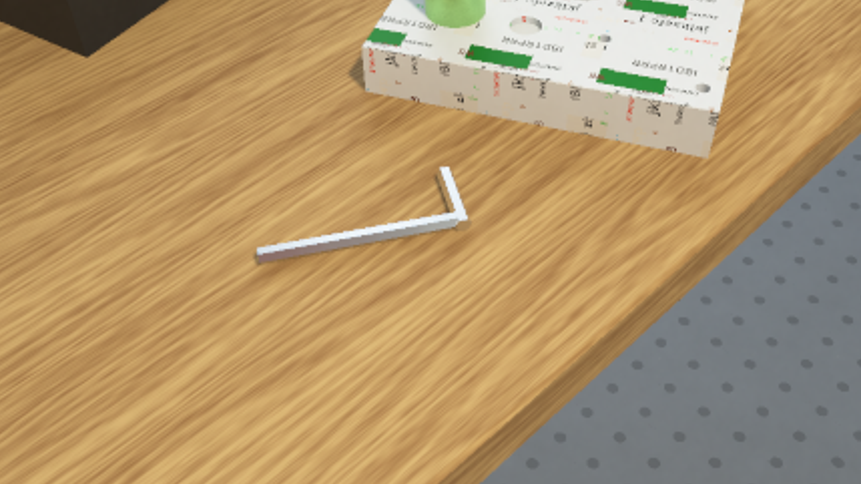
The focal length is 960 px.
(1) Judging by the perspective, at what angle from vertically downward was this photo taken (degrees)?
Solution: Approx. 44 deg
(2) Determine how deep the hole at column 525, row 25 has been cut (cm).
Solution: Approx. 0.4 centimeters
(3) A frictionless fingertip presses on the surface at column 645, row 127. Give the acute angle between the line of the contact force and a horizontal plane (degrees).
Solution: Approx. 0 deg
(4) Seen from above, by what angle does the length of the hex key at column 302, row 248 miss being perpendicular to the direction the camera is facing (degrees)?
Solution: Approx. 13 deg
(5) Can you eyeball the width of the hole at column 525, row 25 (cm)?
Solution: Approx. 1.6 centimeters
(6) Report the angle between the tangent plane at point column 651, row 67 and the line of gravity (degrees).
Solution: Approx. 90 deg
